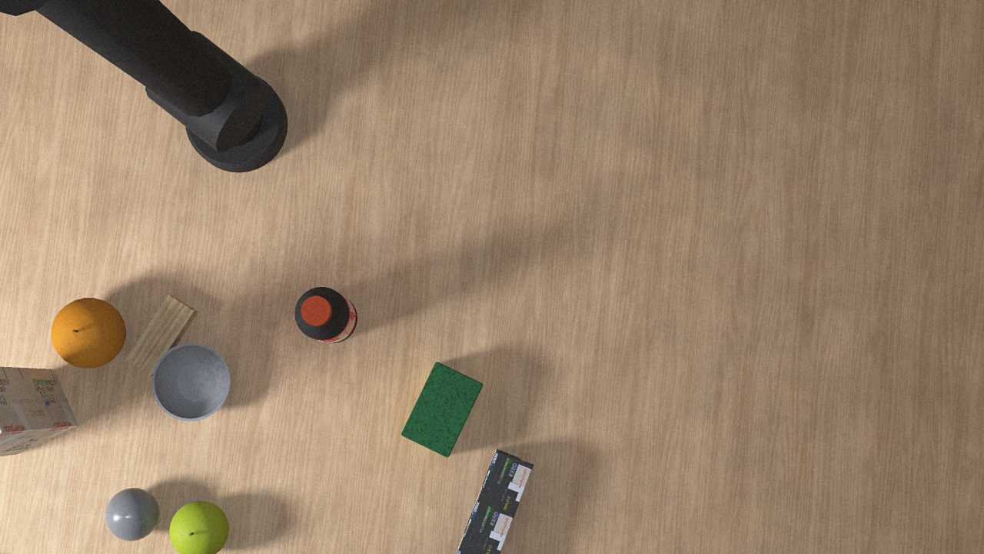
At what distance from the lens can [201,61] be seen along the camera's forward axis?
100.2 centimetres

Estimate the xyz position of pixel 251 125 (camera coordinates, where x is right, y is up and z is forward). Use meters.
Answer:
(-0.251, 0.158, 1.174)

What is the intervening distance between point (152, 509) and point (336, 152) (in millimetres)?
442

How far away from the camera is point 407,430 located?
3.997 feet

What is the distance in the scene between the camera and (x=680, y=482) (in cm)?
125.6

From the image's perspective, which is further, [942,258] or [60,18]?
[942,258]

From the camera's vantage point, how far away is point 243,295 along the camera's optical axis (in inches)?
50.09

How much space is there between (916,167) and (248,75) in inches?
29.70

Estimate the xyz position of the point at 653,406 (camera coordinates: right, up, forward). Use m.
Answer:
(0.181, -0.146, 1.264)

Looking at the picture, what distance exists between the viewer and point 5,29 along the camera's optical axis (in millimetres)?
1300

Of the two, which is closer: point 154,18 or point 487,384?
point 154,18

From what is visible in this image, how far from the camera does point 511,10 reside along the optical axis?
51.48 inches

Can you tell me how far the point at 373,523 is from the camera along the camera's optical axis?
1.25m

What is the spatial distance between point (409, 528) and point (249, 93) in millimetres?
503

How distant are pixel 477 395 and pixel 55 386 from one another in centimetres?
46.6

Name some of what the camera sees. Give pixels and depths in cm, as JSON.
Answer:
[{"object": "bottle", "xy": [325, 315], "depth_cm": 114.0}, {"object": "bowl", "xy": [191, 382], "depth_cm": 125.8}]

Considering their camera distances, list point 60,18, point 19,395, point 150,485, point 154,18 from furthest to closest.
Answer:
point 150,485, point 19,395, point 154,18, point 60,18

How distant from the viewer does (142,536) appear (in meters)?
1.21
